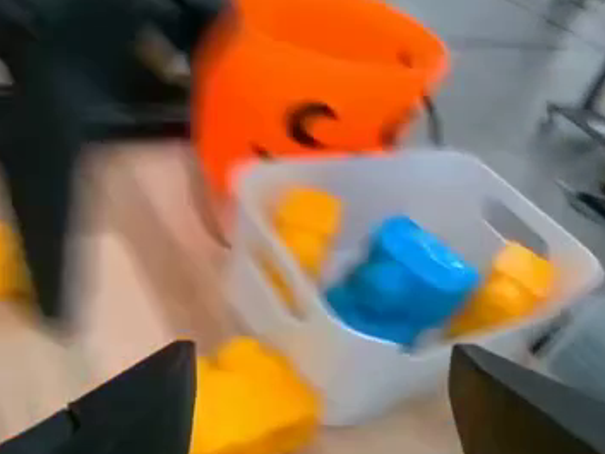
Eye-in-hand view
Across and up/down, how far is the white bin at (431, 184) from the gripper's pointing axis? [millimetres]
The in-plane displacement from the gripper axis to the white bin at (431, 184) amounts to 102 millimetres to the right and 28 millimetres down.
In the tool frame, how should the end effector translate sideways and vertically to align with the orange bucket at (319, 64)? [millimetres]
Move the gripper 16 millimetres to the right and 54 millimetres up.
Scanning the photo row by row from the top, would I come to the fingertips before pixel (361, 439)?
Yes.
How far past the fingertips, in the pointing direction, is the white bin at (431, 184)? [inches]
Looks like 12.0 inches.
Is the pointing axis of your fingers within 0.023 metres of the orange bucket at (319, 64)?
no
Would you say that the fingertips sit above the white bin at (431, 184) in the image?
No.
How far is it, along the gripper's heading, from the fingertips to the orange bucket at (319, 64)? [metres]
Around 0.257 metres forward.
